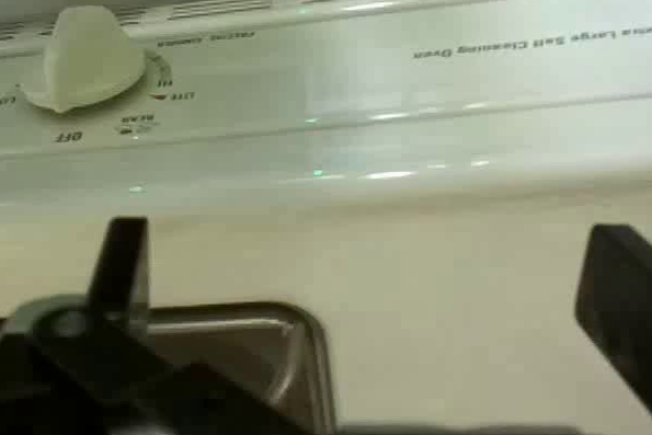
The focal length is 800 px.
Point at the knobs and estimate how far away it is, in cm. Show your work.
Position in the image: (93, 60)
Opposite edges: (44, 44), (130, 87)
Apparent size = sqrt((130 - 44)^2 + (87 - 44)^2) = 96 px
Real size ≈ 3.7 cm
Distance = focal length * real size / apparent size = 800 * 3.7 / 96 = 30.8 cm
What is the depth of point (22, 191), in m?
0.29
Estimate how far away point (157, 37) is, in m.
0.36
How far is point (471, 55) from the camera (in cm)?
30.5
